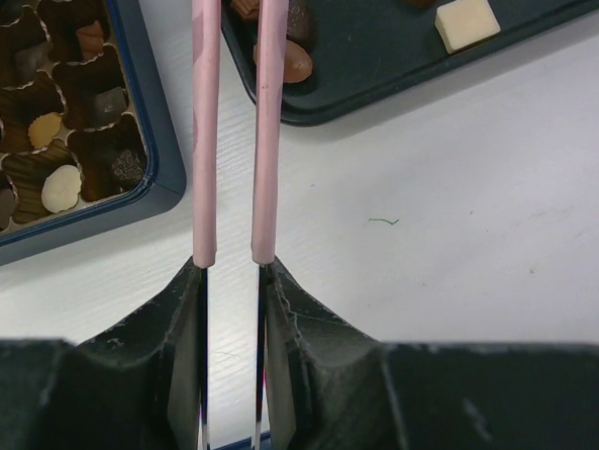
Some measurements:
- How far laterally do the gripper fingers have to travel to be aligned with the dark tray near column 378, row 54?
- 88 mm to the right
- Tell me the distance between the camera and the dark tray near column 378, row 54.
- 268 mm
